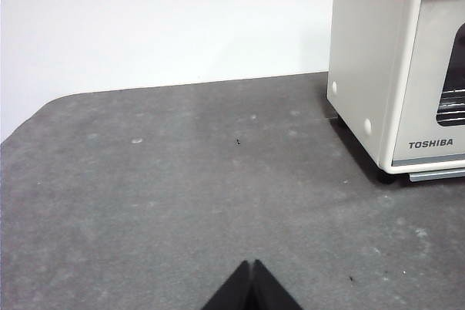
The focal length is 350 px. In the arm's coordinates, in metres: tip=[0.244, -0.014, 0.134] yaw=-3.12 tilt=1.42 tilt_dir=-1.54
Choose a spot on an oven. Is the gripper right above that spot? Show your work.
Oven: pixel (412, 85)
Going straight down, the gripper lands: below the picture
Offset right in the picture ≈ 0.131 m
Offset up in the picture ≈ 0.200 m
Picture right, in the arm's axes = (cos(yaw), sin(yaw)) = (cos(-3.12), sin(-3.12)) = (-1.000, -0.022)
Picture up, in the arm's axes = (-sin(yaw), cos(yaw)) = (0.022, -1.000)
Move = offset right × picture right + offset up × picture up = 0.131 × (-1.000, -0.022) + 0.200 × (0.022, -1.000) = (-0.127, -0.203) m
Goal = tip + move = (0.244, -0.014) + (-0.127, -0.203) = (0.117, -0.217) m
Distance to move = √((-0.127)² + (-0.203)²) = 0.239 m
Lined up (within 0.02 m)? 0.239 ≥ 0.02, so no
